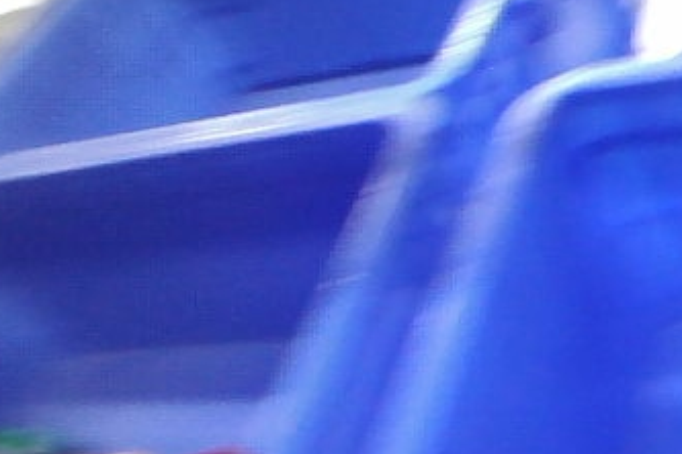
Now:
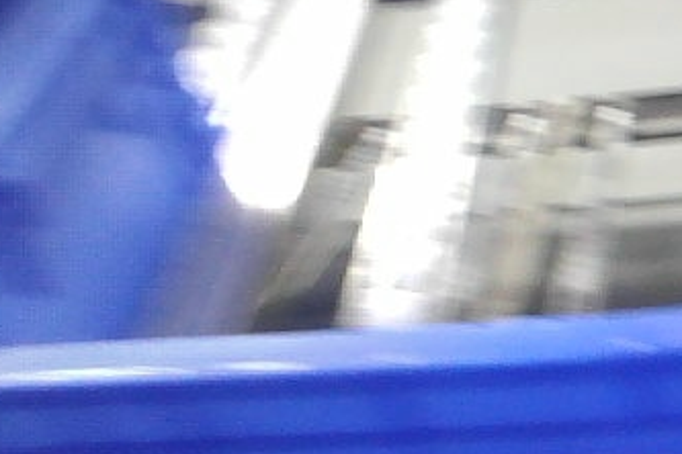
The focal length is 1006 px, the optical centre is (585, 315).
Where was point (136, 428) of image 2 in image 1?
[676, 115]
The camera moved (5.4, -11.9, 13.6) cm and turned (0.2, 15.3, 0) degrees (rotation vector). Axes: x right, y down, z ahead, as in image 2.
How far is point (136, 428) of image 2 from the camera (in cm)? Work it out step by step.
Same point in image 1: (676, 115)
Lens distortion: small
Without the rotation = (676, 115) rotated by (-0.2, -15.3, 0) degrees = (405, 116)
Shift in y = 116 − 428 = -312 px
Pixels from centre = 116 − 315 = -199 px
Depth = (focal length × move down − pixels from centre × move ahead) ÷ shift = (1006 × (-11.9) − (-199) × 13.6) ÷ (-312) = (-11971.4 − (-2706.4)) ÷ (-312) = -9265 ÷ (-312) = 29.7 cm
